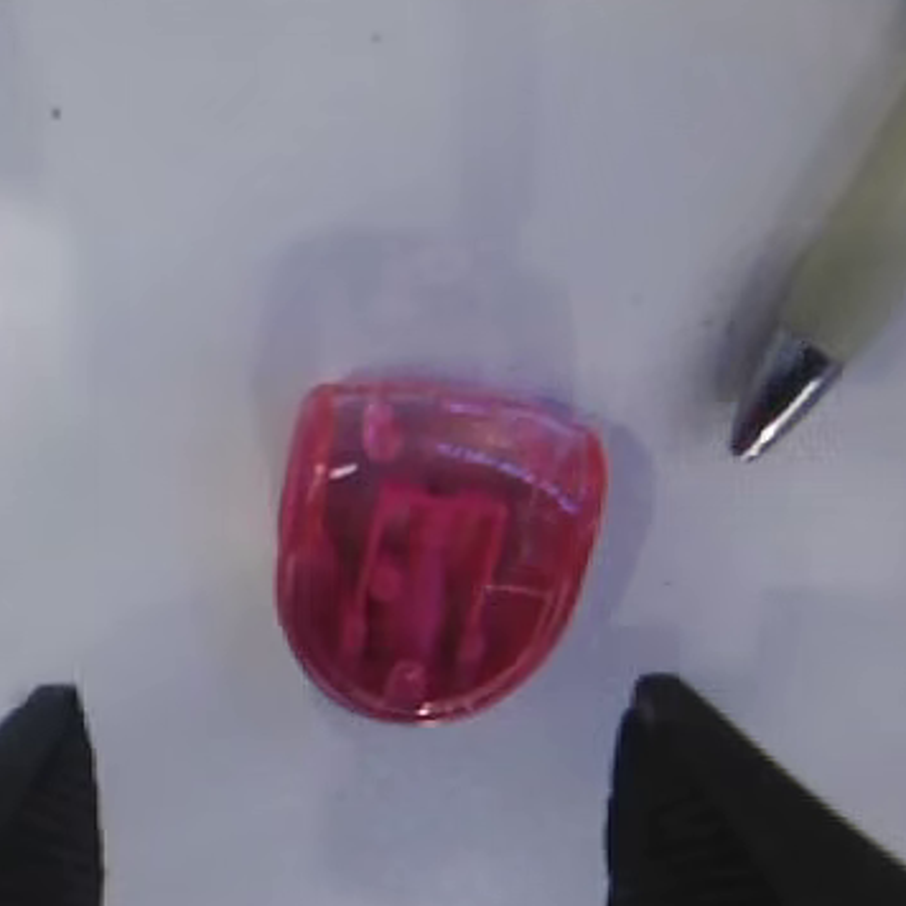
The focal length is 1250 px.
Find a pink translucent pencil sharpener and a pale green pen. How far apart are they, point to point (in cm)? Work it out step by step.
Pink translucent pencil sharpener: pixel (439, 548), depth ~ 14.5 cm
Pale green pen: pixel (864, 250), depth ~ 14.1 cm
Gap across the image ~ 5.8 cm
Depth gap = 14.5 - 14.1 = 0.4 cm
Distance = sqrt(gap across the image**2 + depth gap**2) = sqrt(5.8**2 + 0.4**2) = 5.8 cm
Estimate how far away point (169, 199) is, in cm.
14.7
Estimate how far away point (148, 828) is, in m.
0.18
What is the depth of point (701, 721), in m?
0.11
